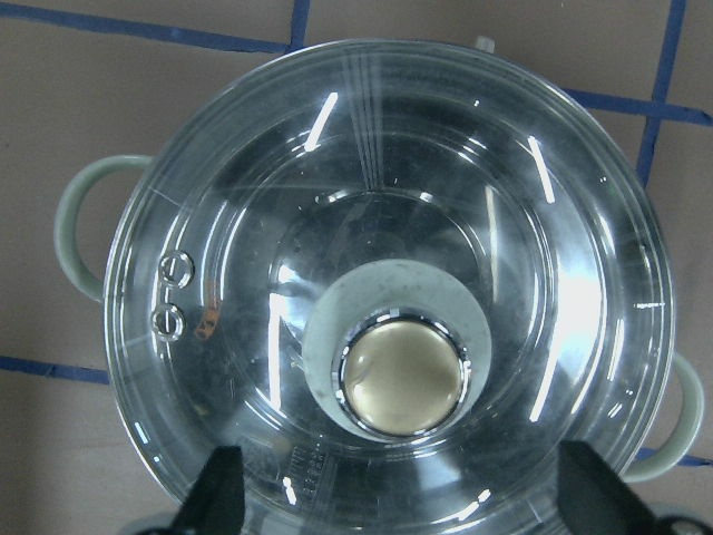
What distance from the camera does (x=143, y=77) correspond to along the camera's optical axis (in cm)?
33.8

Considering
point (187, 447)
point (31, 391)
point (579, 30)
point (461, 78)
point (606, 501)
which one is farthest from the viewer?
point (31, 391)

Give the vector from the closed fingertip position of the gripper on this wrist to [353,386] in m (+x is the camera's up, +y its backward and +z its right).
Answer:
(0.020, -0.003, -0.013)

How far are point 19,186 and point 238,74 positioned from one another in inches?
6.58

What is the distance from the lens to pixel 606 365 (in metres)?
0.24

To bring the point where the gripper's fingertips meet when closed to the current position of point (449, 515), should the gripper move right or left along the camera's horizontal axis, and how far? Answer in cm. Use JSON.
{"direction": "right", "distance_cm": 3.2}

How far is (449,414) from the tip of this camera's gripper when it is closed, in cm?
2.1

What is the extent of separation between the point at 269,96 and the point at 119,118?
17.4 cm

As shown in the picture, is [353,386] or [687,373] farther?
[687,373]

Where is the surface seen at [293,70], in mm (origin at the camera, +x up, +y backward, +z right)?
(80, -212, -27)

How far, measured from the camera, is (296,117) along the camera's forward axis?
0.757 feet

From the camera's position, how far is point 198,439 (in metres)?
0.24

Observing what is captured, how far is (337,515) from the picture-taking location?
0.25m

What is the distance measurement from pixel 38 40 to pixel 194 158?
0.20 metres

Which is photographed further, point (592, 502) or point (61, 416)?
point (61, 416)

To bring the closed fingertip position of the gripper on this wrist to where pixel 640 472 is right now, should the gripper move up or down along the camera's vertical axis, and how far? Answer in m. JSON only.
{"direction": "down", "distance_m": 0.039}

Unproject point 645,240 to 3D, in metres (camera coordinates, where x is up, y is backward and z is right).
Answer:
(0.011, -0.217, 0.120)

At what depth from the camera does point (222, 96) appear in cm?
21.2

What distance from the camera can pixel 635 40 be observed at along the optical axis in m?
0.33

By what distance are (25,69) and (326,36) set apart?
0.20 meters

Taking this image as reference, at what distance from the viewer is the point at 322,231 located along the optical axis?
0.29 metres

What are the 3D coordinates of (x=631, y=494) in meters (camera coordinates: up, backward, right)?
(-0.051, -0.115, 0.061)

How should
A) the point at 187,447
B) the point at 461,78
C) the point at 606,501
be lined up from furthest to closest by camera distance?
the point at 187,447 > the point at 461,78 > the point at 606,501

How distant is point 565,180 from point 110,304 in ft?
0.67

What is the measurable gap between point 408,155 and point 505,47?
0.13m

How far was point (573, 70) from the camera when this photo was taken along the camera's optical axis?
1.100 feet

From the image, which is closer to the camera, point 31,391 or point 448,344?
point 448,344
